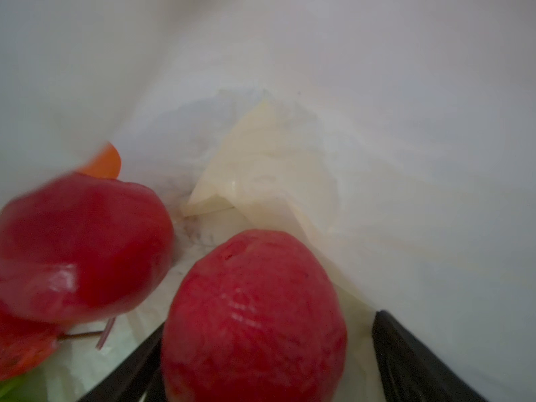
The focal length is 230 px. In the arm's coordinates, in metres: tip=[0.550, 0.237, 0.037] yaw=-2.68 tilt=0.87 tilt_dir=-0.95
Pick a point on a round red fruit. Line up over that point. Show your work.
Round red fruit: pixel (252, 313)
Spot straight below the gripper: (284, 325)
Offset right in the picture: about -0.003 m
Offset up in the picture: about 0.006 m
Picture right, in the arm's axes = (cos(yaw), sin(yaw)) = (cos(-2.68), sin(-2.68)) = (-0.895, -0.445)
Picture up, in the arm's axes = (-sin(yaw), cos(yaw)) = (0.445, -0.895)
Move = offset right * picture right + offset up * picture up = -0.003 * (-0.895, -0.445) + 0.006 * (0.445, -0.895) = (0.005, -0.004) m
Target = tip + move = (0.550, 0.237) + (0.005, -0.004) = (0.555, 0.233) m
Distance to move = sqrt(0.005^2 + (-0.004)^2) = 0.006 m
Already lined up (within 0.02 m)? 0.006 < 0.02, so yes
